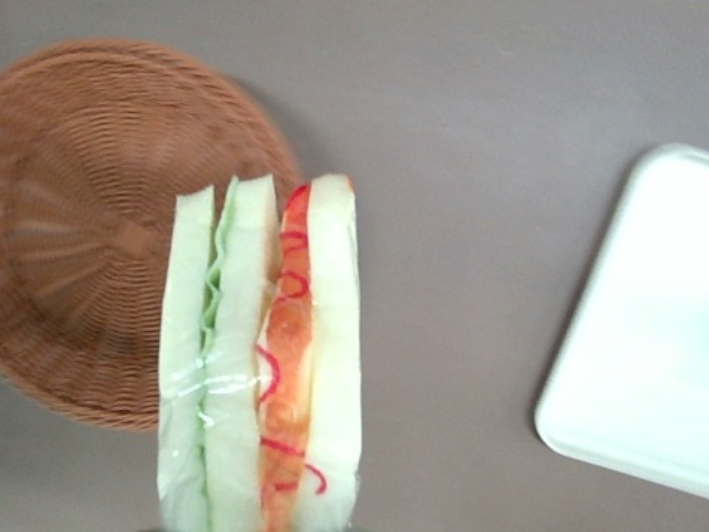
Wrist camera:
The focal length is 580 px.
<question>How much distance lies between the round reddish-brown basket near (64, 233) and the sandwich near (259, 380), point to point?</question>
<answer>42.0 centimetres</answer>
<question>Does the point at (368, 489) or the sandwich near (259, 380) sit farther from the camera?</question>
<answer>the point at (368, 489)</answer>
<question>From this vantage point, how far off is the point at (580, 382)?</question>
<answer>48.7 centimetres</answer>
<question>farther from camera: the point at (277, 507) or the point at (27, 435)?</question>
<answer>the point at (27, 435)</answer>
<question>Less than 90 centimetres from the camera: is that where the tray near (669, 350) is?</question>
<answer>yes</answer>
